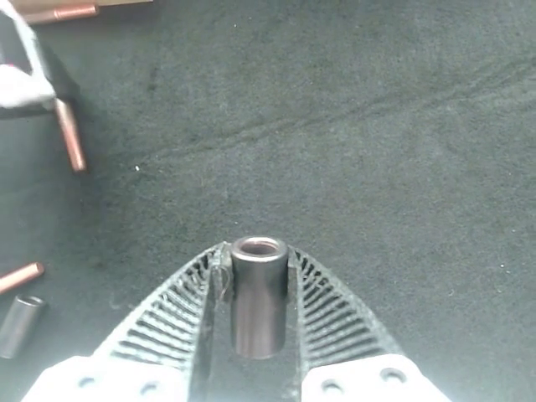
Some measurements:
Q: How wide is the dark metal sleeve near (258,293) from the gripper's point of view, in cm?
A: Approx. 1.8cm
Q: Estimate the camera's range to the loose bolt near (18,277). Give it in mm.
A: Approx. 233mm
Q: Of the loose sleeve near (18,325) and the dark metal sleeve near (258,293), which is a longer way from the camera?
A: The loose sleeve
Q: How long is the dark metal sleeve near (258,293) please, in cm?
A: Approx. 4.1cm
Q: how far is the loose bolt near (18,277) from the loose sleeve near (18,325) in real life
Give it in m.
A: Approx. 0.030m
